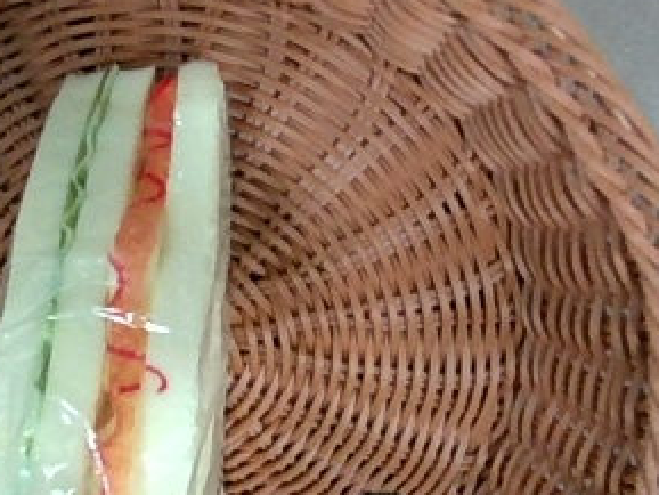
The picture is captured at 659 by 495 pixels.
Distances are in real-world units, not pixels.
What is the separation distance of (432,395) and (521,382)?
27 mm

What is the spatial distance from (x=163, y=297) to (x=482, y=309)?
11.0cm

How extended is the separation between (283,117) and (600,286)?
3.77 inches

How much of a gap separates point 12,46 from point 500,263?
0.158 metres

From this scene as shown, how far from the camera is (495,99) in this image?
231 millimetres

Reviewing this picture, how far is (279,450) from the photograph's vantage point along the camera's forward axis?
288mm

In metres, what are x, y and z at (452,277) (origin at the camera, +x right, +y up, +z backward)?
(0.035, -0.008, -0.267)

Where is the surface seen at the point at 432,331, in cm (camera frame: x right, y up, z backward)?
(3.0, -2.5, -27.3)

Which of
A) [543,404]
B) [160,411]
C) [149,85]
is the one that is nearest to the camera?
[160,411]

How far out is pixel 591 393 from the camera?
25.5 cm

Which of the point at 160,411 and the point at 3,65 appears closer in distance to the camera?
the point at 160,411

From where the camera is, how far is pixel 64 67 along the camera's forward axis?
250 mm

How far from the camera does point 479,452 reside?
28.8 cm

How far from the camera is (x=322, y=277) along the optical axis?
0.875 ft

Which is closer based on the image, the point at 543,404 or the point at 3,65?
the point at 3,65

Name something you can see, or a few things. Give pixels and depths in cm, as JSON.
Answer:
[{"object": "basket", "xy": [454, 201], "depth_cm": 26.1}, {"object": "sandwich", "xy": [103, 356], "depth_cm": 19.5}]

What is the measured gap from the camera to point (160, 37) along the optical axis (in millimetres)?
248

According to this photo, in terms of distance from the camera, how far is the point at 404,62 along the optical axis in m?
0.245
